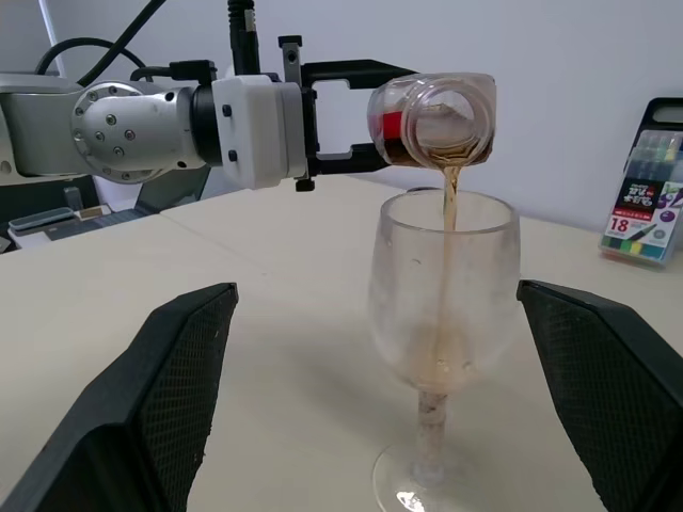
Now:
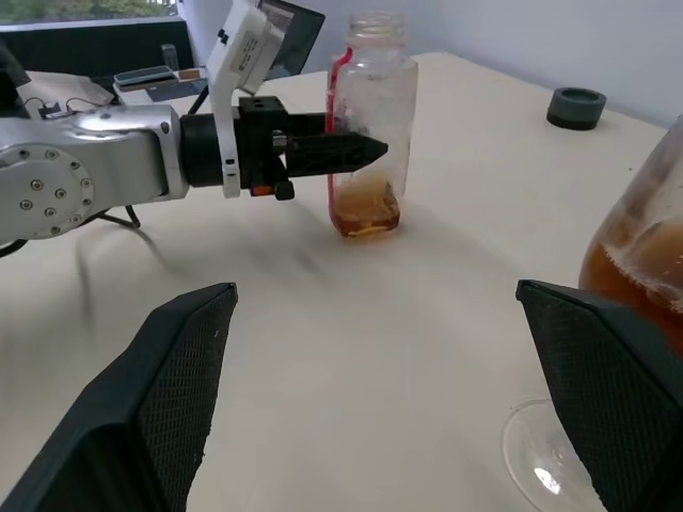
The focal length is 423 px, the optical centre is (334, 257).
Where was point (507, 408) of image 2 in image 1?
[375, 450]
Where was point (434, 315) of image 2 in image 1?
[313, 386]
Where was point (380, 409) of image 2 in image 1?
[266, 475]
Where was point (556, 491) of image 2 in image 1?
[415, 507]
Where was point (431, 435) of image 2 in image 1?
[311, 487]
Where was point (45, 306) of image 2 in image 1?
out of view
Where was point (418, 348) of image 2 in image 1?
[300, 416]
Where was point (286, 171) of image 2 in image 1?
moved
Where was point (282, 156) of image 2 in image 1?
moved
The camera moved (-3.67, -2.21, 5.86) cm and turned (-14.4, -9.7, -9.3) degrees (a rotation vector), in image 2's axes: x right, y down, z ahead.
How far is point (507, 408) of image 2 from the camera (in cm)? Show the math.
Same point in image 1: (375, 450)
Lens distortion: small
Corrected for the turn = (375, 450) rotated by (14.4, 9.7, 9.3) degrees = (421, 345)
Parallax in x = 421 - 507 = -86 px
Pixels from centre = 421 - 334 = 87 px
Depth = (focal length × move right - pixels from centre × move ahead) / parallax = (423 × (-3.67) - 87 × 5.86) / (-86) = (-1552.41 - 509.82) / (-86) = -2062.23 / (-86) = 24.0 cm
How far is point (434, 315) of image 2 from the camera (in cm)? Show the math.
Same point in image 1: (313, 386)
Lens distortion: small
Corrected for the turn = (313, 386) rotated by (14.4, 9.7, 9.3) degrees = (373, 277)
Parallax in x = 373 - 434 = -61 px
Pixels from centre = 373 - 334 = 39 px
Depth = (focal length × move right - pixels from centre × move ahead) / parallax = (423 × (-3.67) - 39 × 5.86) / (-61) = (-1552.41 - 228.54) / (-61) = -1780.95 / (-61) = 29.2 cm
